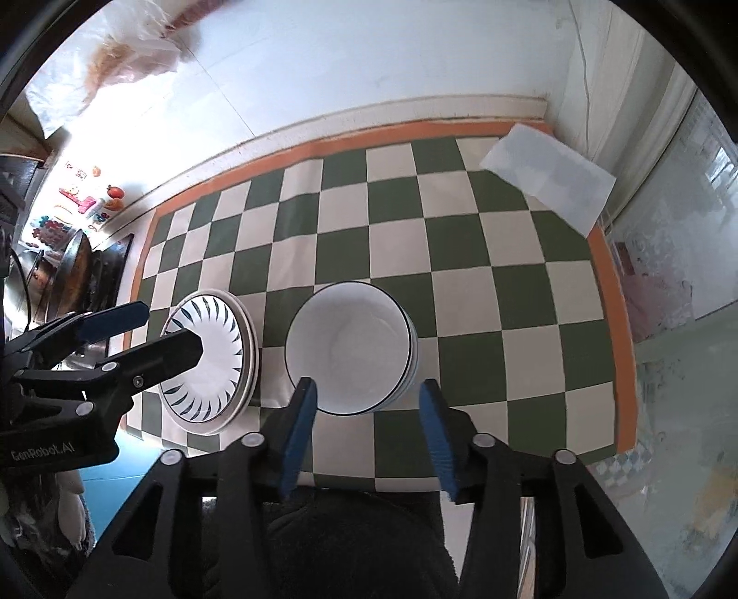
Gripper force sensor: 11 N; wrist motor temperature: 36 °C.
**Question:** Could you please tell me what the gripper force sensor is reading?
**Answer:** It reads 11 N.

**Question:** From pixel [502, 328], how far is the translucent folded sheet at [548, 180]? [mm]
**Answer:** 242

**Question:** distance from camera to the translucent folded sheet at [548, 180]? [mm]
**Answer:** 326

**Question:** Report the depth value at pixel [570, 334]. [mm]
**Answer:** 278

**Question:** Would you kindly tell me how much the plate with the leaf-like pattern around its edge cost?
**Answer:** I'm afraid I can't tell what the plate cost from a photo.

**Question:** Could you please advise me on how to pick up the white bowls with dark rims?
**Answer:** Grip them gently but firmly by the rim and keep them level, as they may chip or break if dropped.

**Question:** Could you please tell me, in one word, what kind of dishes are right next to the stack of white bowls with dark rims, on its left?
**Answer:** Plates

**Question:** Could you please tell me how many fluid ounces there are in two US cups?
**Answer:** There are 16 US fluid ounces in two US cups.

**Question:** Compute the depth of pixel [392, 184] in camera coordinates. [mm]
**Answer:** 392

